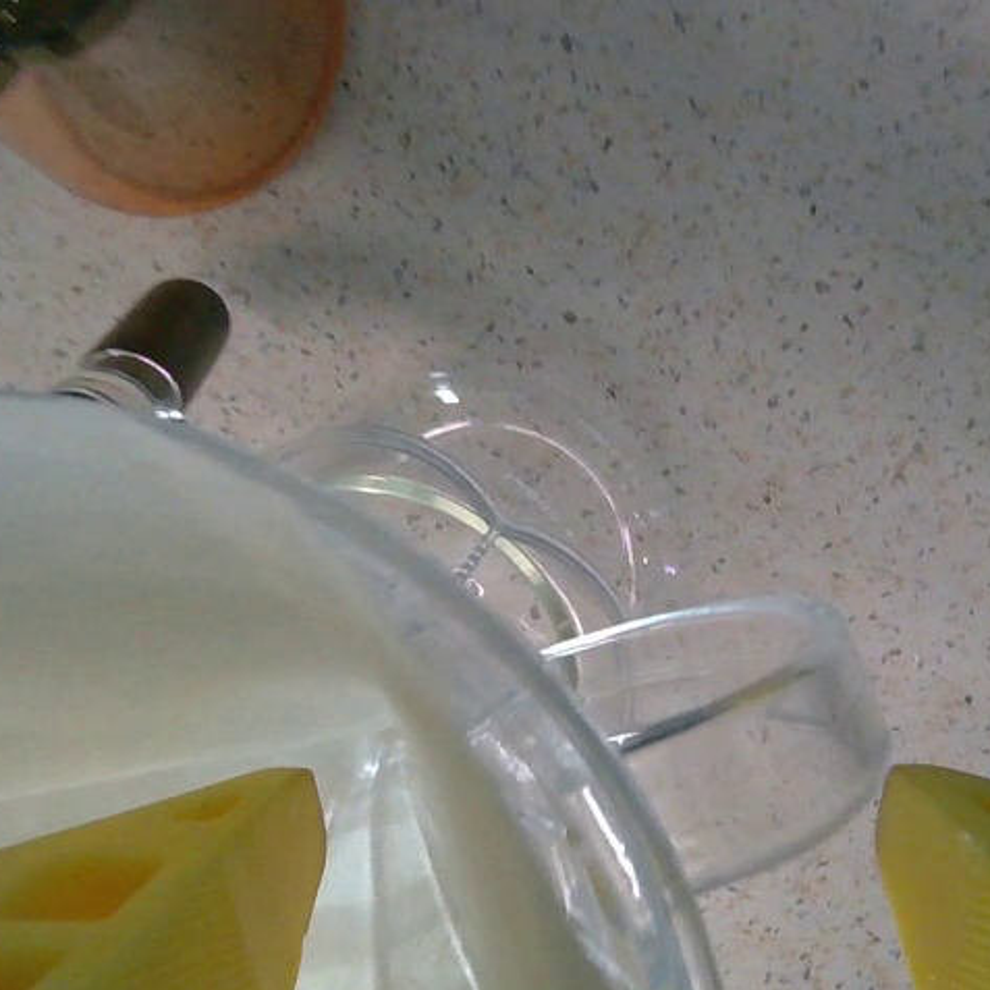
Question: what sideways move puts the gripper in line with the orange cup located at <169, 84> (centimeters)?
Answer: left: 12.2

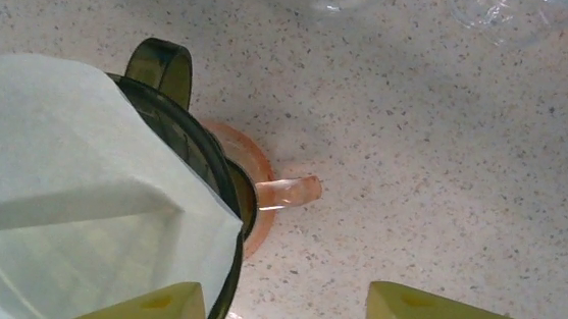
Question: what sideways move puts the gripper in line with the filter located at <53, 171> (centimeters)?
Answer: left: 7.5

